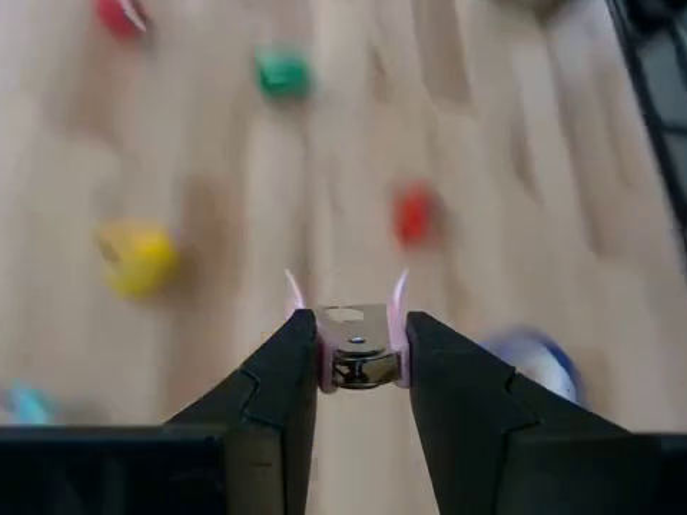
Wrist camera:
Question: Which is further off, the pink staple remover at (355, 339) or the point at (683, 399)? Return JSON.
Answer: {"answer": "point at (683, 399)"}

